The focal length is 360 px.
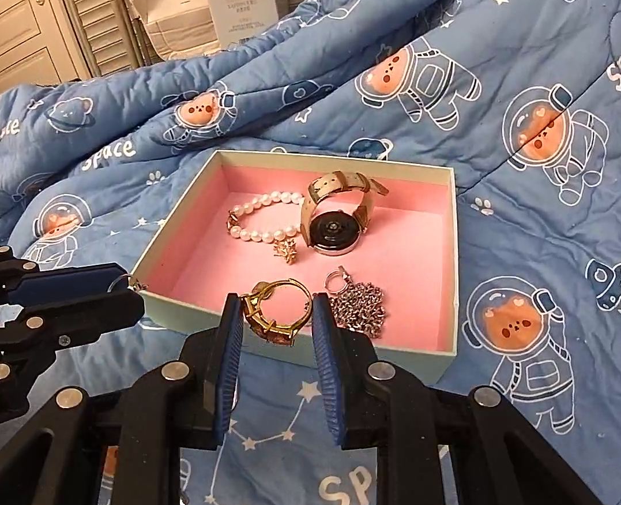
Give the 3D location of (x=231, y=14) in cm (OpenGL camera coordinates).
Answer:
(-12.7, 40.1, -49.3)

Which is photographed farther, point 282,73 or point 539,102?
point 282,73

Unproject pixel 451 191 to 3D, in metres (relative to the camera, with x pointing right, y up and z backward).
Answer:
(0.102, 0.041, -0.237)

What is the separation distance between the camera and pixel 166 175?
35.1cm

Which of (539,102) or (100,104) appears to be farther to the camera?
(100,104)

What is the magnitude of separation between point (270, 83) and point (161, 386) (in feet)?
1.037

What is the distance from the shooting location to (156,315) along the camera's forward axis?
22.5 cm

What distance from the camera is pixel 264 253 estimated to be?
277 millimetres

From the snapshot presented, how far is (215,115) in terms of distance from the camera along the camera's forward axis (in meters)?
0.336

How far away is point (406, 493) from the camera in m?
0.051

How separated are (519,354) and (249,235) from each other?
223mm

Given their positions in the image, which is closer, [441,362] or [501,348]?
[441,362]

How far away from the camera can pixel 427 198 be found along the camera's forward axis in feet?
0.904

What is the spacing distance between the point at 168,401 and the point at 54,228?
331mm

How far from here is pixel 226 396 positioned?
0.083 meters

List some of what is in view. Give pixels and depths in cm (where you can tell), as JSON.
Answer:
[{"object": "gold ring", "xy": [277, 310]}, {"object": "watch", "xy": [334, 217], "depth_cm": 28.2}, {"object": "shallow box", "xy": [190, 209], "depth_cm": 26.7}]

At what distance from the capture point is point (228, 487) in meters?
0.168

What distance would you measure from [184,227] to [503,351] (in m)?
0.247
